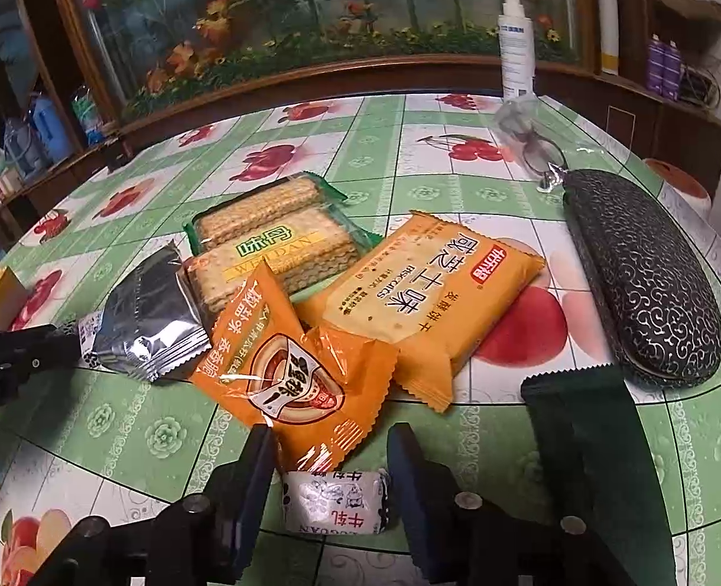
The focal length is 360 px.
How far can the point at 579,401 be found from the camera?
11.5 centimetres

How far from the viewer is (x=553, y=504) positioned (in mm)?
96

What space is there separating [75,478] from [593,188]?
31.1 cm

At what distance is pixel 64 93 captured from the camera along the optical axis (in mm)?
1014

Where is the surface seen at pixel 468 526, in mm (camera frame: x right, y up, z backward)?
(25, -49, -65)

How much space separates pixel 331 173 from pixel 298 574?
28.6 centimetres

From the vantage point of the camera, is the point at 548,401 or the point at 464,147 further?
the point at 464,147

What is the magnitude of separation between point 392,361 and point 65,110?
1.794 metres

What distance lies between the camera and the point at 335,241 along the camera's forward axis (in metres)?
0.191

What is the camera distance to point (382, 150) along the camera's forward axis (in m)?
0.324

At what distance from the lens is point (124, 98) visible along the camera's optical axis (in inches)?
44.55

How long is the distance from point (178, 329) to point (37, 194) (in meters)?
1.825

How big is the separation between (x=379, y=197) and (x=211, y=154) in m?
0.286

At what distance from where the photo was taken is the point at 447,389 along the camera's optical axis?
126 millimetres

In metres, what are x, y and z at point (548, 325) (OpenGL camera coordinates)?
(0.088, -0.013, -0.154)

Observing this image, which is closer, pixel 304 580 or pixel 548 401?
pixel 304 580

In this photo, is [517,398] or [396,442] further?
[517,398]

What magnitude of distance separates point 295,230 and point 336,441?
124 mm

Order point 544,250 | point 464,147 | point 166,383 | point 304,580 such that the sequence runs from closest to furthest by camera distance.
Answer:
point 304,580 → point 166,383 → point 544,250 → point 464,147

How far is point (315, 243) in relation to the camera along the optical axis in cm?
19.1

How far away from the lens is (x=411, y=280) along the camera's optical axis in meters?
0.159

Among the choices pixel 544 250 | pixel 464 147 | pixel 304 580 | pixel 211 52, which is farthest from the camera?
pixel 211 52

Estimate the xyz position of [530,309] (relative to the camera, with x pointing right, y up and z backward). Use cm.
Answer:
(8.2, -0.6, -16.2)
